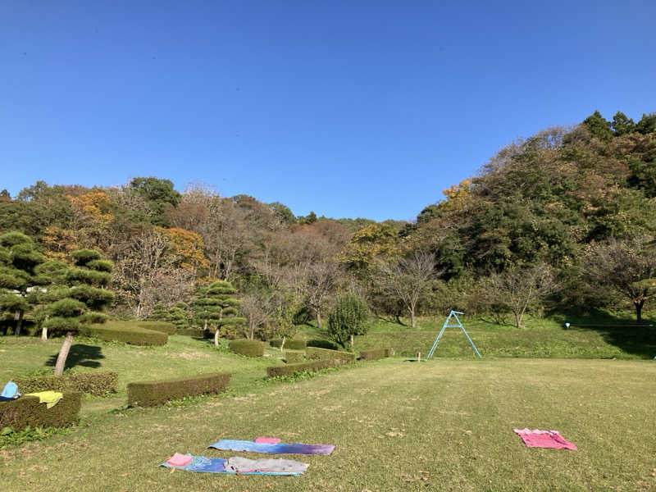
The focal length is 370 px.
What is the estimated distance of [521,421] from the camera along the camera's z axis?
6.84m

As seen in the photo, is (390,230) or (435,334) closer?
(435,334)

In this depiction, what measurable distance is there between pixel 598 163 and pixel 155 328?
43.3 m

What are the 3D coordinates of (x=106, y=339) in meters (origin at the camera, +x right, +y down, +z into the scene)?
(-10.85, 4.55, 17.89)

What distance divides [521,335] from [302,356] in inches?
609

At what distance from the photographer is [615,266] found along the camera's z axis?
2511 cm

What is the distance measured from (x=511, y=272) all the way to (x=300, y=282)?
64.6 feet

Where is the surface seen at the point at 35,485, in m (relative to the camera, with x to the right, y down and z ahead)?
(-3.41, 2.79, 4.26)

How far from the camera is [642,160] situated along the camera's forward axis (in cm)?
3791

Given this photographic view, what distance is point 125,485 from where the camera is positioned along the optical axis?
4203 mm

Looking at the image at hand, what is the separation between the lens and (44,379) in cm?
833

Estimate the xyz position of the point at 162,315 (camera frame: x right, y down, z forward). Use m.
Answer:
(-12.57, 5.27, 27.83)

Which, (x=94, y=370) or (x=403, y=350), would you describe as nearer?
(x=94, y=370)

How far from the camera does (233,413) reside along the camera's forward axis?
800 cm

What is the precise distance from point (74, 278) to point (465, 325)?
2687 cm

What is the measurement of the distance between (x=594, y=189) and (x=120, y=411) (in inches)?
1562

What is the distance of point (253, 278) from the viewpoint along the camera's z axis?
4150cm

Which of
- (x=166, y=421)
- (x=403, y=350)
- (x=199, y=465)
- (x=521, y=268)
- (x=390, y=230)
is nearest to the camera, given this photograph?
(x=199, y=465)

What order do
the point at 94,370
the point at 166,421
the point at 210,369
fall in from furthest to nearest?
the point at 210,369 → the point at 94,370 → the point at 166,421

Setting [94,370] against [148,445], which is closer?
[148,445]

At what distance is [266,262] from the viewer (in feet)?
135

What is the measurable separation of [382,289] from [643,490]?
31.7 m

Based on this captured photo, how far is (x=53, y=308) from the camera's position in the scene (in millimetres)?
11320
